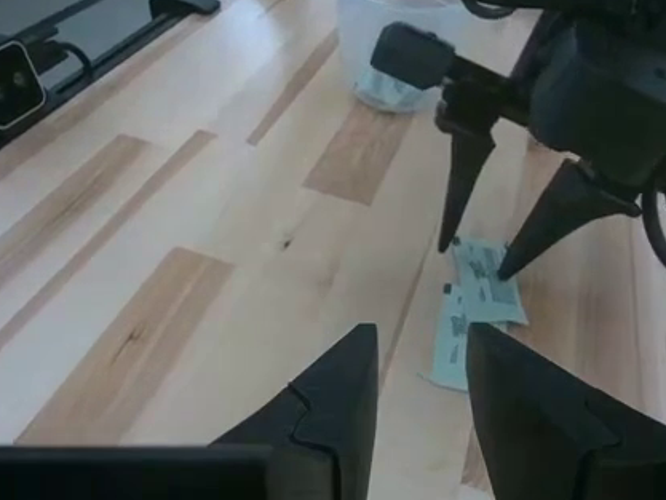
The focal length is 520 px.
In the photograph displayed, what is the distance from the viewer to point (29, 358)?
9.59 inches

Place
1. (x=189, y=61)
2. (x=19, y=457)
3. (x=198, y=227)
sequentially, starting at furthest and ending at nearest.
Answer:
(x=189, y=61) → (x=198, y=227) → (x=19, y=457)

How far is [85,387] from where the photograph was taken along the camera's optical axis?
23.5 centimetres

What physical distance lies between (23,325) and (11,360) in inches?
0.75

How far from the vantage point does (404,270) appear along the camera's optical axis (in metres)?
0.29

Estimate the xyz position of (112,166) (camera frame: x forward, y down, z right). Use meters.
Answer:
(0.337, -0.052, -0.137)

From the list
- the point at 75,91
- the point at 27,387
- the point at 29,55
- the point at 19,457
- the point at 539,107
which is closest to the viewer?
the point at 19,457

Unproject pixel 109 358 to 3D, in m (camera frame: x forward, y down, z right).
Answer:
(0.245, 0.050, -0.102)

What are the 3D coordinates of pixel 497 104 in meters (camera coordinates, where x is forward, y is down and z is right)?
(0.233, -0.067, 0.076)

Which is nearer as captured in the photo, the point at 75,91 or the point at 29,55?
the point at 29,55

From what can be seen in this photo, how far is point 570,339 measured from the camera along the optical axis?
0.856ft

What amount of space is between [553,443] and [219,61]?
1.399 ft

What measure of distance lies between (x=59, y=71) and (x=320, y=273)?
0.866 feet

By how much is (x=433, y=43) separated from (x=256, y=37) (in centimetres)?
27.9

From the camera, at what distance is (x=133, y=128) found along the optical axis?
0.36 meters

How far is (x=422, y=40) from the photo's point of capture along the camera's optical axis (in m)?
0.23

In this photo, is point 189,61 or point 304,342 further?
point 189,61

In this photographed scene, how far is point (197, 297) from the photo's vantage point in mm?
271

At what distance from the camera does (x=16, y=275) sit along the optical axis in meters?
0.28

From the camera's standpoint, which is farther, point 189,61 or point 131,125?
point 189,61

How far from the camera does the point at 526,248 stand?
0.857 ft

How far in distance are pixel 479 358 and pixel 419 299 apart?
18.4cm
